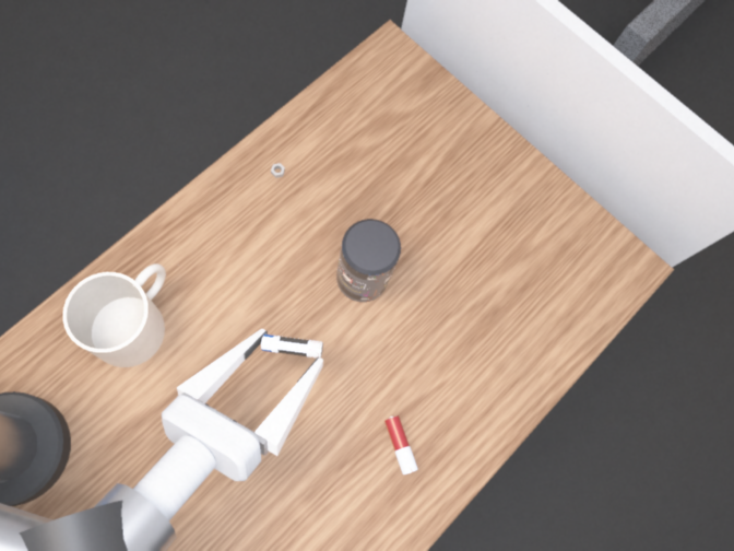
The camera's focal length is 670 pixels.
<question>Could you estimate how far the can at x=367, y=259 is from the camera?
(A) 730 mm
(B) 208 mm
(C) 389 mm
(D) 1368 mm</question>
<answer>(A) 730 mm</answer>
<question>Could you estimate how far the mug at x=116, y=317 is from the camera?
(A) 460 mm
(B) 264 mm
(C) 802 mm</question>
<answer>(C) 802 mm</answer>
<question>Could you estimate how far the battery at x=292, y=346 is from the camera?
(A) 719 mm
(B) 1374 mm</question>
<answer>(A) 719 mm</answer>
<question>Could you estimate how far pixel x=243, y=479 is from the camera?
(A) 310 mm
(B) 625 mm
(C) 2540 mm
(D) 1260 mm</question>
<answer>(B) 625 mm</answer>
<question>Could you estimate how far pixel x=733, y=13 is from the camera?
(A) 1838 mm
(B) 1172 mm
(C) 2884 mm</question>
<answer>(A) 1838 mm</answer>
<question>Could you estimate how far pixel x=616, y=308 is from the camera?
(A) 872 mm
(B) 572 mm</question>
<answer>(A) 872 mm</answer>
